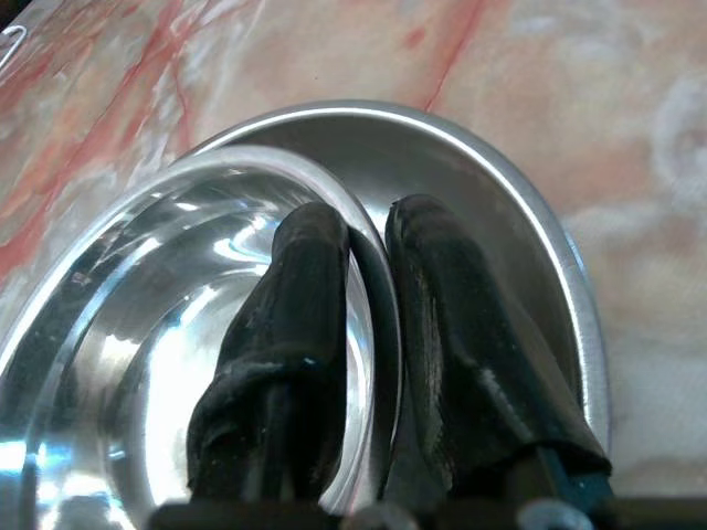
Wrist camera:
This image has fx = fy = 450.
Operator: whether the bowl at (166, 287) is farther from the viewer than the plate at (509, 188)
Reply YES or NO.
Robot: YES
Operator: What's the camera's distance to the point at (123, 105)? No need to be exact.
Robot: About 33 cm
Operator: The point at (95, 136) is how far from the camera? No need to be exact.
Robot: About 33 cm
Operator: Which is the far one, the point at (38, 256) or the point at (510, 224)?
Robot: The point at (38, 256)
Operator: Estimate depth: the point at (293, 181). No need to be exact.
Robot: About 12 cm
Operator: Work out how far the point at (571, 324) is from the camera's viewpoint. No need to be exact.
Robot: About 11 cm
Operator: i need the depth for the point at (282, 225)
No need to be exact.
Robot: About 9 cm
